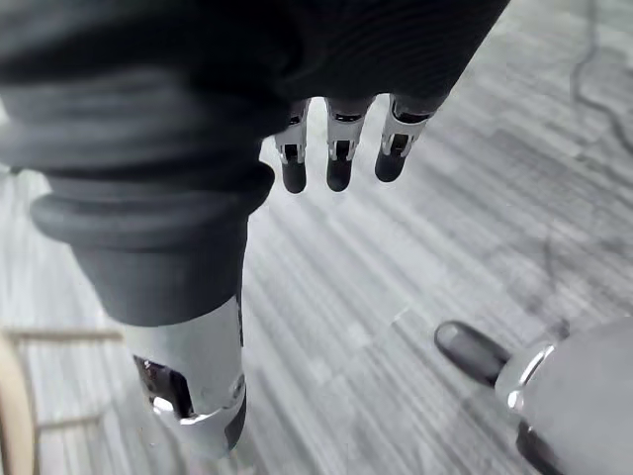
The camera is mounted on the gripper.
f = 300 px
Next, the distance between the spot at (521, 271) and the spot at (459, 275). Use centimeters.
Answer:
9.8
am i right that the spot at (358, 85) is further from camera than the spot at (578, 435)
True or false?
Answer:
false
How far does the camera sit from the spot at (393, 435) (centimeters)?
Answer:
53.2
